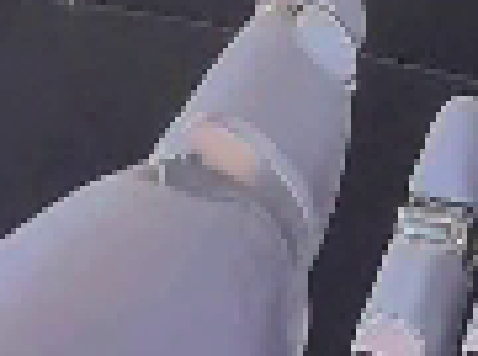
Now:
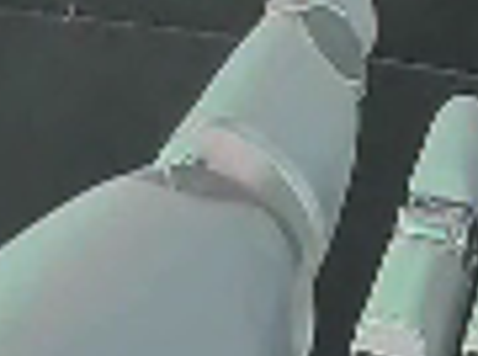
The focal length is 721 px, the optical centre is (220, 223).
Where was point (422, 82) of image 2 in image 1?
[415, 81]
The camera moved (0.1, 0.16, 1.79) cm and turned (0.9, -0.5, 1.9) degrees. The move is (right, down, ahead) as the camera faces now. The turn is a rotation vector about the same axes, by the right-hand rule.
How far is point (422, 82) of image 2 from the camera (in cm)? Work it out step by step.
Match in image 1: (415, 81)
Lens distortion: too large to triangulate
Estimated depth ≈ 75.2 cm
